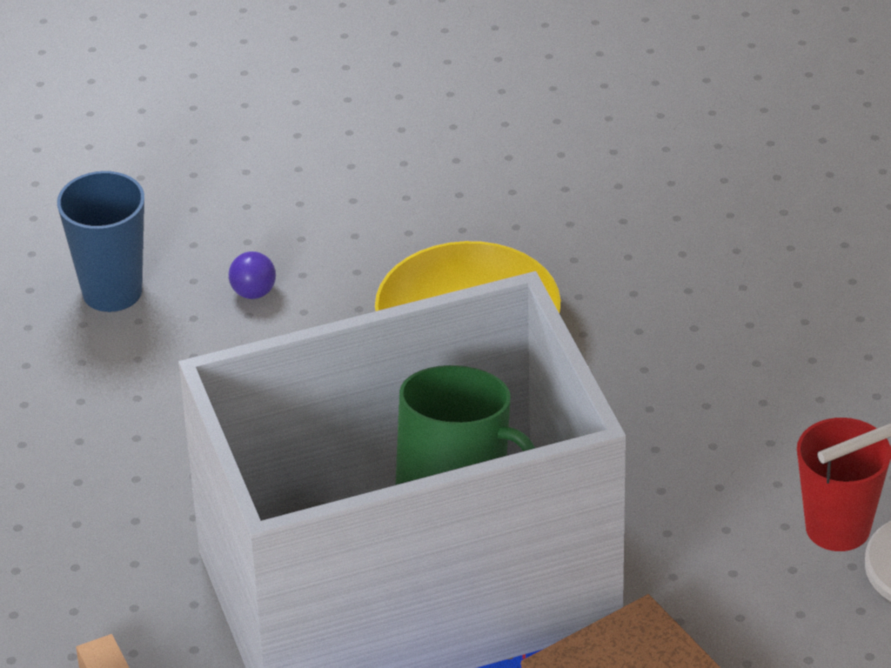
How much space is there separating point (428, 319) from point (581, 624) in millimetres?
275

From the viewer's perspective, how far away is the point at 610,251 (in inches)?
121.96

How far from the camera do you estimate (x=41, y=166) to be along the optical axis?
10.515ft

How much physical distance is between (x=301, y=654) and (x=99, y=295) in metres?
0.516

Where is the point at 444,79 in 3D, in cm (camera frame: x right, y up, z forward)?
(-0.1, 24.5, 328.4)

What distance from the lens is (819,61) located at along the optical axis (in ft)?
10.794

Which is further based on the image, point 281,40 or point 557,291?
point 281,40

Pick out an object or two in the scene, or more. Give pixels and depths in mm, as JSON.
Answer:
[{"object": "cup", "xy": [105, 237], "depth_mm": 2981}]

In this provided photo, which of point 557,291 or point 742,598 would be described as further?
point 557,291

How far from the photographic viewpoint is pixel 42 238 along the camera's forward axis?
10.271 feet

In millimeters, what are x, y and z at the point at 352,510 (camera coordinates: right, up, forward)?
(-70, -133, 2569)

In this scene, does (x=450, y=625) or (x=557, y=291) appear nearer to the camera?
(x=450, y=625)

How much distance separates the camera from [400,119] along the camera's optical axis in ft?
10.636

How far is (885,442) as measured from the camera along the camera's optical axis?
269.4 cm

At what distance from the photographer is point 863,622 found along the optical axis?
108.80 inches

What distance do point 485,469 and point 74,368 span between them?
550 millimetres

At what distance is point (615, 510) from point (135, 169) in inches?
29.11

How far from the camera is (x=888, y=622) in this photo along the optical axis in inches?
108.77
